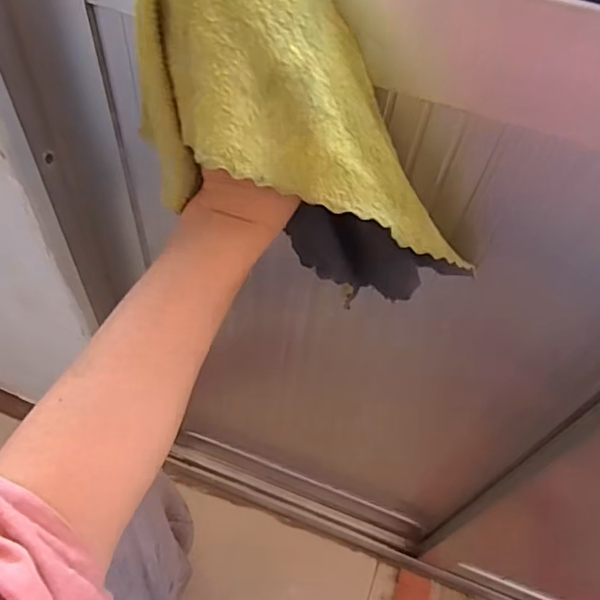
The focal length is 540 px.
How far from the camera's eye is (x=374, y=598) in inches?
33.90

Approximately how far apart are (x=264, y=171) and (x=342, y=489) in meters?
0.733

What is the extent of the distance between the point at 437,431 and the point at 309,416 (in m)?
0.221

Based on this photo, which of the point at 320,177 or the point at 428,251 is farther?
the point at 428,251

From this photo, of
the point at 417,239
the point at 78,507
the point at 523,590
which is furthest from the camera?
the point at 523,590

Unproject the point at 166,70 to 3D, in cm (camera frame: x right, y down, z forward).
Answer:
(-6.8, -11.6, 28.5)

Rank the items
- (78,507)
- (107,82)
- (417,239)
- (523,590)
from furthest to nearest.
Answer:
(523,590)
(107,82)
(417,239)
(78,507)

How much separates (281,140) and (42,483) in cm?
20.6

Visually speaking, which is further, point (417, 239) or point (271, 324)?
point (271, 324)

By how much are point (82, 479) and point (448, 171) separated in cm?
27.7

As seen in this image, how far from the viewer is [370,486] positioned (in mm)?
869

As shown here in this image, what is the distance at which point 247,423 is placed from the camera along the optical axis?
0.931 metres

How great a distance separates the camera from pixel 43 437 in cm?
26.8

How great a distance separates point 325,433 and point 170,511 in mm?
383

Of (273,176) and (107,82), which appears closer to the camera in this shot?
(273,176)

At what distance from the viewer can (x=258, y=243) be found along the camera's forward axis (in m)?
0.314

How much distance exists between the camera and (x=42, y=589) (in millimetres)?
222

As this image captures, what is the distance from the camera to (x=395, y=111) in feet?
1.078

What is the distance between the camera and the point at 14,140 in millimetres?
395

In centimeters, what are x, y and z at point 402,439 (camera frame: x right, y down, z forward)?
(15.9, 21.8, 83.2)

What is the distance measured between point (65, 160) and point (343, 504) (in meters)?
0.692

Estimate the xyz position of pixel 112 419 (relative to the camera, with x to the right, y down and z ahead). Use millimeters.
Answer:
(-98, 63, 276)

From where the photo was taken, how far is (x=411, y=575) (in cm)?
87.2
